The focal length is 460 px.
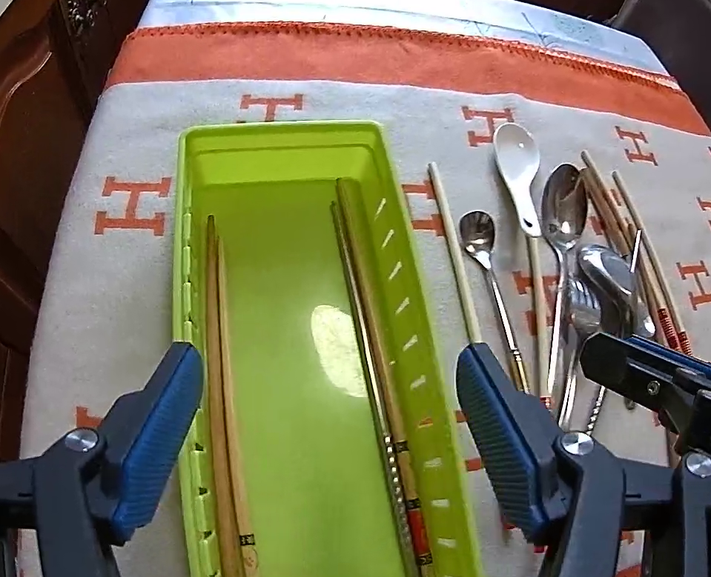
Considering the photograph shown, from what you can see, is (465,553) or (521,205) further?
(521,205)

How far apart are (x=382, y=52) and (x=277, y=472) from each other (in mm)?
334

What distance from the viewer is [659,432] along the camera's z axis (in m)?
0.251

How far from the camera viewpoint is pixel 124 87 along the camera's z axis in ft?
0.971

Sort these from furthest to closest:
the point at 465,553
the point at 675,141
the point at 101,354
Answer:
the point at 675,141
the point at 101,354
the point at 465,553

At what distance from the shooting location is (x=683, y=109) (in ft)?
1.417

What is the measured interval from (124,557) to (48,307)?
0.481ft

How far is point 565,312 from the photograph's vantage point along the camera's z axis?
0.274 m

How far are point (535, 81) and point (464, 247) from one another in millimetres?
218

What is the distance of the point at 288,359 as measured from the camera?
23.6 cm

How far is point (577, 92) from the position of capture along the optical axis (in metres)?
0.387

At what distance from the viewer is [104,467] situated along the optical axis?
0.070 m

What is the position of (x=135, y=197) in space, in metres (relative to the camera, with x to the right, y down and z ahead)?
(-0.139, -0.055, 0.259)

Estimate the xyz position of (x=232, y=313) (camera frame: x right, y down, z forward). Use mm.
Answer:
(-66, 14, 239)

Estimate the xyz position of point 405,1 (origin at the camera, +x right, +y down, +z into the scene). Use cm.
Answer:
(5.8, -30.2, 41.2)

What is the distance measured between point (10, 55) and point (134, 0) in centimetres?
40.4

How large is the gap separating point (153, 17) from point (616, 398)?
49.5 cm

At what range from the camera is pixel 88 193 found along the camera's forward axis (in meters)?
0.254

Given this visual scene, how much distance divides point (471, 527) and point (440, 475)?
31 millimetres

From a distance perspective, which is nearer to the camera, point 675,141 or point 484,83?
point 484,83

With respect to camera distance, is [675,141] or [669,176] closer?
[669,176]

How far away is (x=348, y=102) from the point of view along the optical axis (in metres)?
0.322

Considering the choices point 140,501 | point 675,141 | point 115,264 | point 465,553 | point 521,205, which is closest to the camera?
point 140,501
